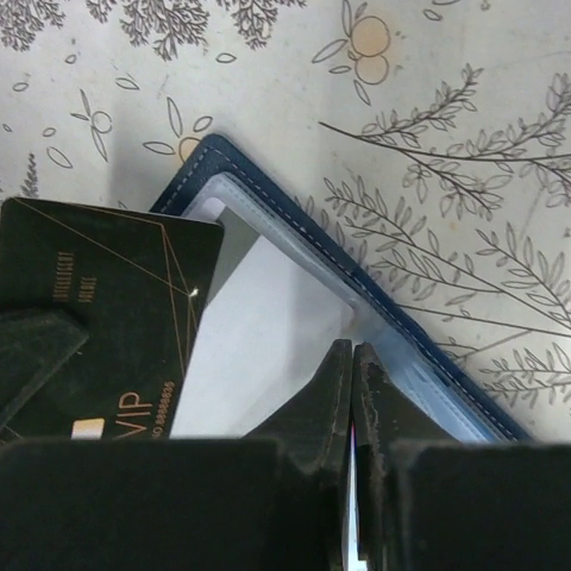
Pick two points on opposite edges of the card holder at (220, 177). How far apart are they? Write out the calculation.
Physical size ≈ 11.8 cm
Edges: (181, 169), (495, 403)
Size in the image = sqrt((495 - 181)^2 + (403 - 169)^2) = 392 px
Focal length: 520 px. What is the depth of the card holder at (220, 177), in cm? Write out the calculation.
Distance = focal length * physical size / size in the image = 520 * 11.8 / 392 = 15.7 cm
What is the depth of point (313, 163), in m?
0.14
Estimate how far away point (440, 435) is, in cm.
8.4
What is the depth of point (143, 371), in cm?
15.9
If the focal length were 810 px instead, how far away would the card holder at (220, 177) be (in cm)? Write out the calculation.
Distance = focal length * physical size / size in the image = 810 * 11.8 / 392 = 24.4 cm
